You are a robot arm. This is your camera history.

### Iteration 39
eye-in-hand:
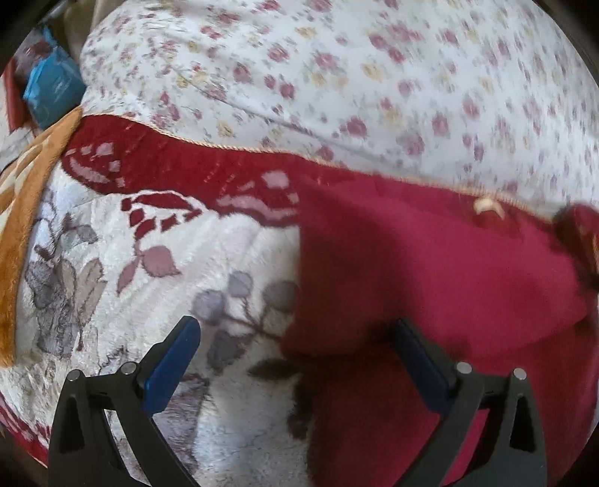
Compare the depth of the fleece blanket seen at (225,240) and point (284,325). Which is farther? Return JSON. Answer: {"answer": "fleece blanket seen at (225,240)"}
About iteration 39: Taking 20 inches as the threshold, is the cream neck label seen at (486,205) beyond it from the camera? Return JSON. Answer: {"answer": false}
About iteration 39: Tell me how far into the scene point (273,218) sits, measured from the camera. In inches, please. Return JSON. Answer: {"answer_in": 7.7}

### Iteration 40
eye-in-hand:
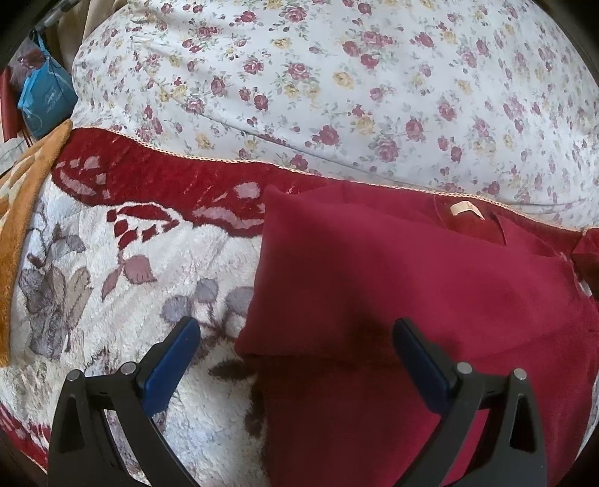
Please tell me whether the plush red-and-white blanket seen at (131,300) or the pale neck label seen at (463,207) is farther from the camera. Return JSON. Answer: {"answer": "pale neck label"}
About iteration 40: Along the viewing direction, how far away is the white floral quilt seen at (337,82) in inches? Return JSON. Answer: {"answer_in": 8.9}
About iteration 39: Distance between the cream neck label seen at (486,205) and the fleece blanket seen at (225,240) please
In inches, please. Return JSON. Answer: {"answer_in": 11.4}
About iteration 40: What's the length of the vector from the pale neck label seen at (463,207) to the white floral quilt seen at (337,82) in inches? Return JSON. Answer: {"answer_in": 8.5}
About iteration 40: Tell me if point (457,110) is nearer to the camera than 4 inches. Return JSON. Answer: {"answer": false}
